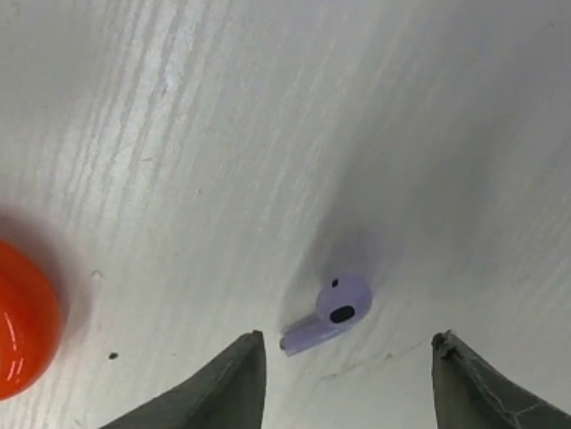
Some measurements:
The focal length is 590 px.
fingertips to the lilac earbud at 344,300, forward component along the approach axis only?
Around 9 millimeters to go.
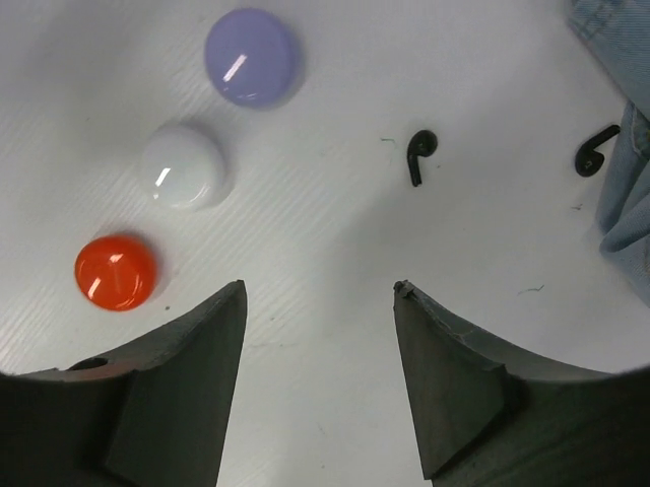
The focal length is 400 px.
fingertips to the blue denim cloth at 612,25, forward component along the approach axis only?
Around 122 millimeters to go.
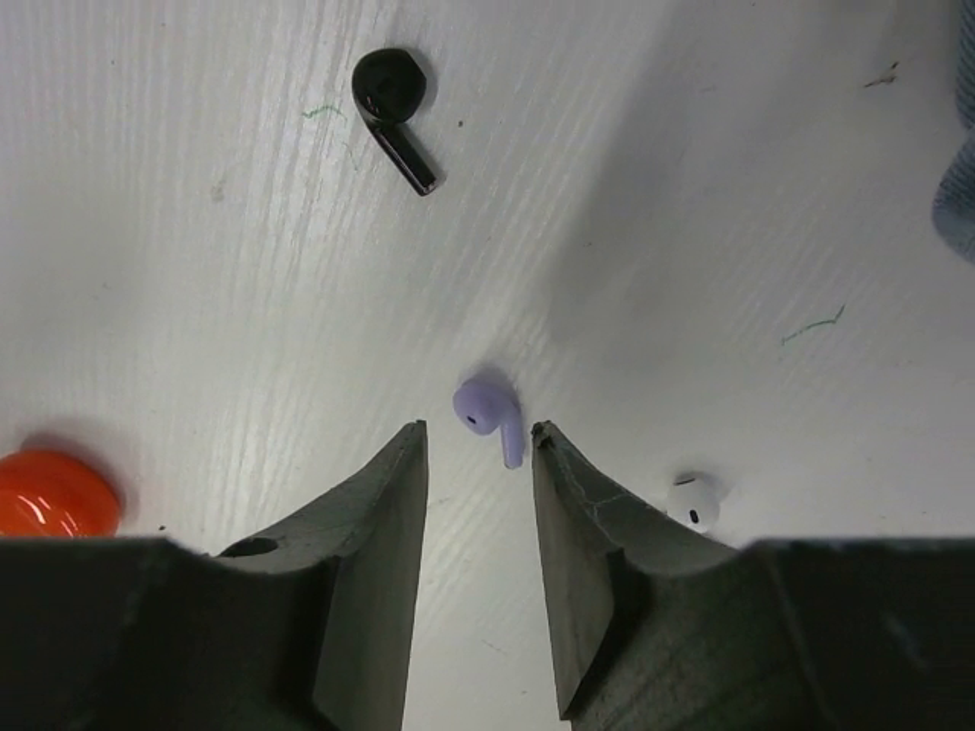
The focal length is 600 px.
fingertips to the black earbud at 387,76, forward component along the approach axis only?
Around 49 millimeters to go.
